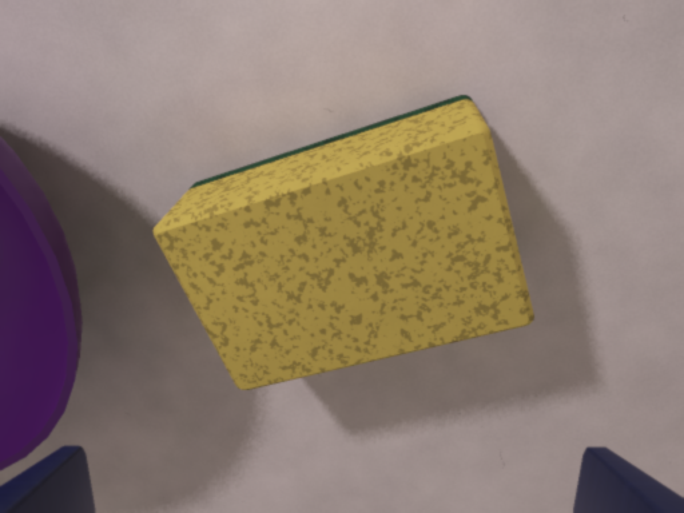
Measure the sponge at (352, 247) to pixel (349, 262), straight line.
They're about 0.005 metres apart.

What's farther from the viewpoint: the sponge at (352, 247) or pixel (80, 203)?
Pixel (80, 203) is the farther one.

Would you say pixel (537, 473) or pixel (401, 334) is farther from the camera?
It's pixel (537, 473).

Say how far pixel (596, 309) is from pixel (652, 158).
Approximately 0.058 metres.

Pixel (349, 262): more than 0.3 metres from the lens or not?
No.

What's the camera's distance to pixel (596, 309)?
0.207 metres, roughly.

